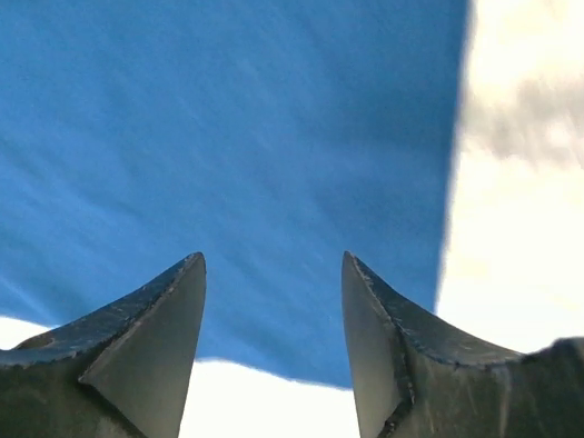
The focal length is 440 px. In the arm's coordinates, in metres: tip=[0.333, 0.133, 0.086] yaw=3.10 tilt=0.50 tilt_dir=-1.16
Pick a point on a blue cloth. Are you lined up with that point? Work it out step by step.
Blue cloth: pixel (136, 108)
Where the gripper would land: (311, 190)
Error right in the image ≈ -0.087 m
Error up in the image ≈ 0.036 m
Image right, in the arm's axes = (cos(yaw), sin(yaw)) = (cos(3.10), sin(3.10)) = (-0.999, 0.042)
Image up, in the arm's axes = (-sin(yaw), cos(yaw)) = (-0.042, -0.999)
Move = error right * image right + error up * image up = -0.087 * (-0.999, 0.042) + 0.036 * (-0.042, -0.999) = (0.085, -0.040) m
New position = tip + move = (0.333, 0.133) + (0.085, -0.040) = (0.418, 0.093) m
Length of the move = sqrt(0.085^2 + (-0.040)^2) = 0.094 m
Lined up (within 0.02 m)? 0.094 >= 0.02, so no
